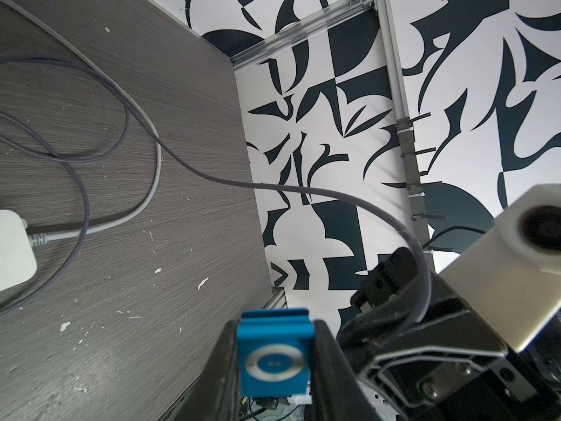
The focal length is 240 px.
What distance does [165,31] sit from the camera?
1.614ft

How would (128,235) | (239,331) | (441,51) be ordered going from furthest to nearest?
(441,51) → (128,235) → (239,331)

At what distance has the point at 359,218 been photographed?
706mm

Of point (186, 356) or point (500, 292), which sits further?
point (186, 356)

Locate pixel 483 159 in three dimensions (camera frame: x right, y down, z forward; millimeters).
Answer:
(483, -115, 576)

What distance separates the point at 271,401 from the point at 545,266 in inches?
15.86

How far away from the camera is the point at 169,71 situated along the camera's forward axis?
486 mm

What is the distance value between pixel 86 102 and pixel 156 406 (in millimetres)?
451

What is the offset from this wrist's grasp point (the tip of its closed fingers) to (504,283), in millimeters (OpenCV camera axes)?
(118, -12, 29)

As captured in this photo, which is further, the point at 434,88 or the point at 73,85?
the point at 434,88

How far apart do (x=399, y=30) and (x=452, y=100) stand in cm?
21.6

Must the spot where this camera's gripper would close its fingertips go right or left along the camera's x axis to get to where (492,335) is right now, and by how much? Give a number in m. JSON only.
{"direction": "right", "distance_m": 0.104}

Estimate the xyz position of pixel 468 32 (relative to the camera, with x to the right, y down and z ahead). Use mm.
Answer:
(441, -392, 555)

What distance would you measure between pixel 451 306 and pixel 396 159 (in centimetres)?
59.9

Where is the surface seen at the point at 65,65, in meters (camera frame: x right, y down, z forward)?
(-0.300, -0.188, 0.308)

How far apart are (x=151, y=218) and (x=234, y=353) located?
0.401m

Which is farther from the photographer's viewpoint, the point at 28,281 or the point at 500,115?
the point at 500,115

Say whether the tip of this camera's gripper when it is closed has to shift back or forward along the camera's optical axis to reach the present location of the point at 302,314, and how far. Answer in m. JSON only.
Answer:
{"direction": "back", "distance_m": 0.018}

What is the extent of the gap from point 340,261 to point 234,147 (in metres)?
0.461

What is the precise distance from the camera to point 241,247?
0.649 meters

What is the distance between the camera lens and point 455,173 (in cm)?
60.1

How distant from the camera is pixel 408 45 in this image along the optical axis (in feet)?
1.975

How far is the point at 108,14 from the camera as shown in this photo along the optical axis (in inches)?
14.79

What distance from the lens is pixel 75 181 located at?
30.7 centimetres

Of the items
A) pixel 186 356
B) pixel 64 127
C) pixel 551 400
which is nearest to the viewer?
pixel 551 400

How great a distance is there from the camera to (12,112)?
0.255 metres

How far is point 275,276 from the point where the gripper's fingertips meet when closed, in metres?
0.768
